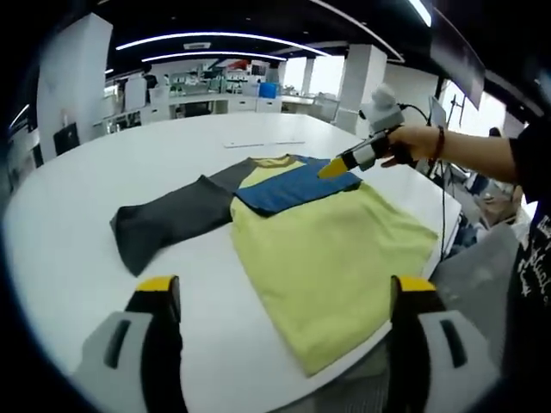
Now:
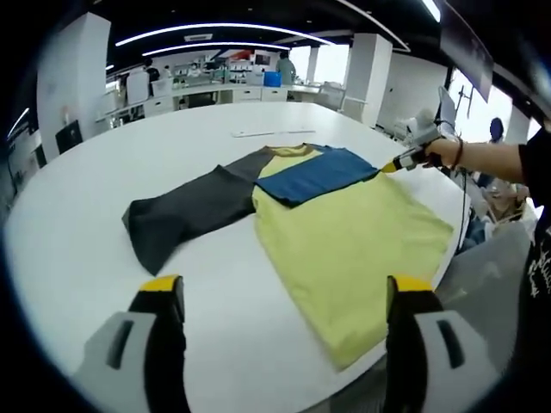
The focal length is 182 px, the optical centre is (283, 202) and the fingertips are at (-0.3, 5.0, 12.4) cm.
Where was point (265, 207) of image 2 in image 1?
[242, 217]
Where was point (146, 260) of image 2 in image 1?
[130, 262]
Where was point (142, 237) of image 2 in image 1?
[127, 241]
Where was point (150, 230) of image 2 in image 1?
[134, 234]
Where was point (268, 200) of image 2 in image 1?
[245, 209]
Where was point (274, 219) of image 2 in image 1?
[249, 228]
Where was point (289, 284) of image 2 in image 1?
[261, 291]
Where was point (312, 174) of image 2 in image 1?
[291, 184]
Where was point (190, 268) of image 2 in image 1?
[173, 271]
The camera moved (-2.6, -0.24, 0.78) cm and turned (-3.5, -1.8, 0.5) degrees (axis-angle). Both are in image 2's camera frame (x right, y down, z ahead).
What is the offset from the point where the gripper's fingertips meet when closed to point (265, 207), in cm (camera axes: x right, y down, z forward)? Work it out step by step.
Match in image 1: (242, 217)
Lens distortion: small
With the camera's turn undone = (242, 217) rotated by (3.5, 1.8, -0.5) degrees = (248, 206)
Parallax in x = 248 - 265 = -17 px
Pixels from centre = 248 - 283 = -35 px
Depth = (focal length × move right - pixels from centre × move ahead) / parallax = (182 × (-2.6) - (-35) × 0.78) / (-17) = (-473.2 - (-27.3)) / (-17) = -445.9 / (-17) = 26.2 cm
Right of the camera = (x - centre x) × depth / focal length = (265 - 283) × 26.2 / 182 = -2.6 cm
Down from the camera = (y - centre y) × depth / focal length = (207 - 202) × 26.2 / 182 = 0.7 cm
Offset = (right, down, depth) - fingertips = (-2.6, 0.7, 26.2) - (-0.3, 5.0, 12.4) = (-2.3, -4.3, 13.8) cm
If I closed now, would that point be between the fingertips? no
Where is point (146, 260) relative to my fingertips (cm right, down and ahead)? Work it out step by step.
Match in image 1: (130, 262)
Lens distortion: too large to triangulate
Depth ≈ 17.3 cm
Right of the camera ≈ -17.2 cm
Down from the camera ≈ 7.3 cm
Offset = (right, down, depth) - fingertips = (-17.2, 7.3, 17.3) - (-0.3, 5.0, 12.4) = (-16.9, 2.3, 4.9) cm
If I closed now, would that point be between the fingertips? no
